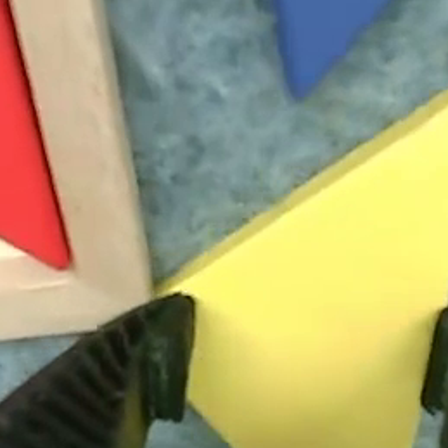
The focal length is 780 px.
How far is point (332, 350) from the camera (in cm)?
10.8
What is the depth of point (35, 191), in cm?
8.5
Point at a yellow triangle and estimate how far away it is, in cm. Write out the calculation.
Pixel: (322, 296)
Edge pixels: (192, 263), (433, 323)
Size in pixels = √((433 − 192)² + (323 − 263)²) = 248 px
Physical size ≈ 3.4 cm
Distance = focal length × physical size ÷ size in pixels = 780 × 3.4 ÷ 248 = 10.7 cm
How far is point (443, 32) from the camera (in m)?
0.089
